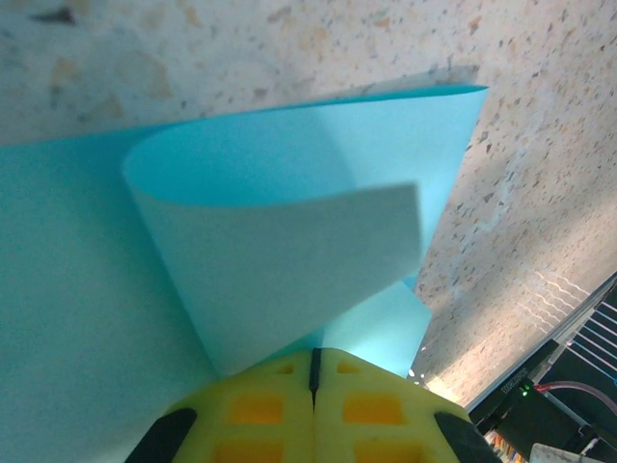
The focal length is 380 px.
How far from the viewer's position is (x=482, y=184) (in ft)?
0.334

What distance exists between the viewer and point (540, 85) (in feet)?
0.300

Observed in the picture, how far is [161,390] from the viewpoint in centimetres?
6.7

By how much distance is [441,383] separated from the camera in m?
0.203

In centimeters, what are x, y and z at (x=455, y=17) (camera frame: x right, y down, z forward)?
(2.4, -3.5, 6.1)

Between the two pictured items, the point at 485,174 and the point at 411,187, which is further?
the point at 485,174

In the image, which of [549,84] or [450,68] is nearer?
[450,68]

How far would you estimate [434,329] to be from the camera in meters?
0.144

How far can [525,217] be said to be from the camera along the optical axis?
5.48 inches

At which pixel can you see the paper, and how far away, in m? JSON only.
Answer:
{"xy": [289, 241], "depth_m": 0.062}

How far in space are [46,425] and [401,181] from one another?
0.233ft

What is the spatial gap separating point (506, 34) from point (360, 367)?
0.073m

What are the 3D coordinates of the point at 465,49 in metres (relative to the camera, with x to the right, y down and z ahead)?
(0.028, -0.033, 0.067)

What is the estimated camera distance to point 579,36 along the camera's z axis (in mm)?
91

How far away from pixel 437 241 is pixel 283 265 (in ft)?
0.182

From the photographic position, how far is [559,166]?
133mm

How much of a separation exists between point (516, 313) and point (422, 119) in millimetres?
208

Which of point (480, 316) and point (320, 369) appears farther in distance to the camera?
point (480, 316)
